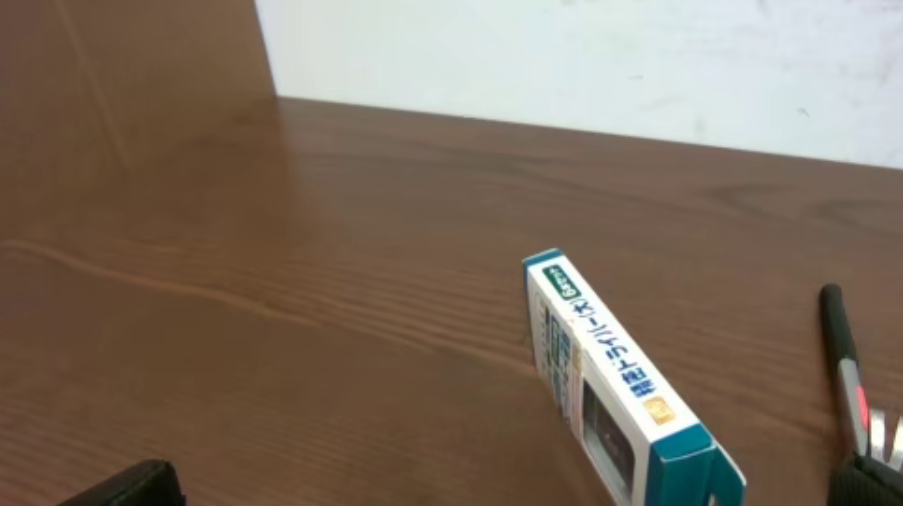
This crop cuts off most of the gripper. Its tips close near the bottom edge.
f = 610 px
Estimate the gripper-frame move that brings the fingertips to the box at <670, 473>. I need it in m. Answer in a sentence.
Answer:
The gripper should go 0.050 metres to the right, 0.080 metres down and 0.086 metres forward.
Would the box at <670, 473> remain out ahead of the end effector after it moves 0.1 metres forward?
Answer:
nope
